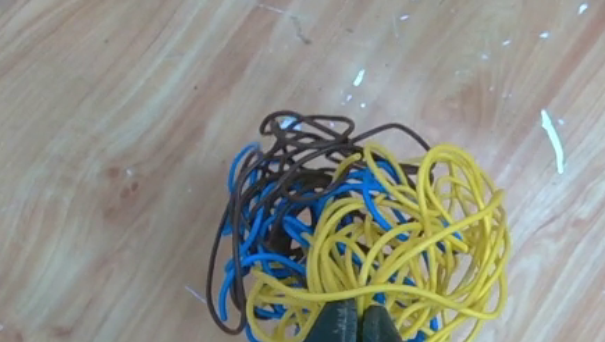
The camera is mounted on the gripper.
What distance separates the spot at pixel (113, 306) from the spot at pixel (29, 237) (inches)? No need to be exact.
2

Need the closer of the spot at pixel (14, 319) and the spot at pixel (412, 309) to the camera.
spot at pixel (412, 309)

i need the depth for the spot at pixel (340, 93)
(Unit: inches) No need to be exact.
12

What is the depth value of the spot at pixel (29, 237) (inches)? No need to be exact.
11

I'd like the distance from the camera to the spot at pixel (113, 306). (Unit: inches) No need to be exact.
11

